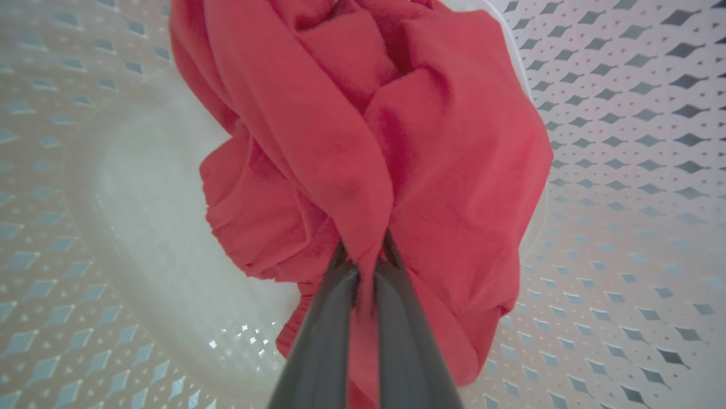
Q: I'm trying to figure out if pixel [559, 168] or pixel [565, 355] is closer to the camera. Which?
A: pixel [565, 355]
Q: What's the depth to pixel [109, 242]?
A: around 12.5 cm
Q: What's the depth to pixel [184, 237]?
A: around 14.7 cm
Q: How far apart are pixel [572, 358] and pixel [184, 237] in real space, point to point?
A: around 20.1 cm
Q: Let me check the distance from pixel [109, 242] to pixel [565, 355].
A: around 22.0 cm
Q: what depth is pixel [572, 358] at
A: around 11.7 cm
